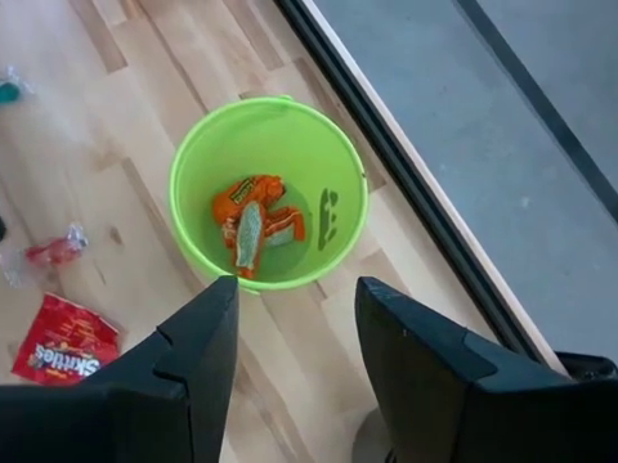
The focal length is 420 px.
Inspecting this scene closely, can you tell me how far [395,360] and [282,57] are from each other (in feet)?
1.455

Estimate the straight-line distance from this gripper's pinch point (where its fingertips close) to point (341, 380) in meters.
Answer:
0.311

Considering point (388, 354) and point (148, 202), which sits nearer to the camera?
point (388, 354)

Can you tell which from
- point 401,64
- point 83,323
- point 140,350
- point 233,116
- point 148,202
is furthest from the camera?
point 401,64

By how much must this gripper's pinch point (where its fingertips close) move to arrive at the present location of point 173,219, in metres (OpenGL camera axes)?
(-0.096, 0.026, -0.178)

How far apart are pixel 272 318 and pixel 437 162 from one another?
1.173m

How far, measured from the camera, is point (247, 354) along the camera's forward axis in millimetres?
385

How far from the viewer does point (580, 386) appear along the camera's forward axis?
0.140 ft

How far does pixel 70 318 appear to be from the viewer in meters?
0.357

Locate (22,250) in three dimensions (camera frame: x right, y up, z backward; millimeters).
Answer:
(-268, -18, -366)

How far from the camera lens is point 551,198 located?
1487 mm

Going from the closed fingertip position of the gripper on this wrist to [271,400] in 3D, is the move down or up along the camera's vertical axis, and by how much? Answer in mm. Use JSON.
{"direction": "down", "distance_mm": 136}

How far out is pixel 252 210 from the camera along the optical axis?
376 mm

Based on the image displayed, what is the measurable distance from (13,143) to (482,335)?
0.503 meters

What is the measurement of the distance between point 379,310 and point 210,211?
33.1cm

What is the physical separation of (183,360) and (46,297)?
1.215ft

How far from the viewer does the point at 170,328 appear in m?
0.074

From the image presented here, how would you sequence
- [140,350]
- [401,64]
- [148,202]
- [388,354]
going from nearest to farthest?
1. [140,350]
2. [388,354]
3. [148,202]
4. [401,64]

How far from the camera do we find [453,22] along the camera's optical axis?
159.3cm

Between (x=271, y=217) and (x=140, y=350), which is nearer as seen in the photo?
(x=140, y=350)

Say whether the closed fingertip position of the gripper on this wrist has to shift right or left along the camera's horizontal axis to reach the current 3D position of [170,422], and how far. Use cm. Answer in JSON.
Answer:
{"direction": "left", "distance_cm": 1.8}

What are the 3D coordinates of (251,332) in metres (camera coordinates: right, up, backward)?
(-0.054, -0.095, -0.390)

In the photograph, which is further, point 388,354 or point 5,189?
point 5,189

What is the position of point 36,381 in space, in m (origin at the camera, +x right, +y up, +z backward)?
(-0.236, -0.130, -0.340)

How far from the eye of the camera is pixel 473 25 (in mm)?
1607

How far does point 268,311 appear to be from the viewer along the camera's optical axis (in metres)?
0.397

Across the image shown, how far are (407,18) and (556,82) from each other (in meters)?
0.597
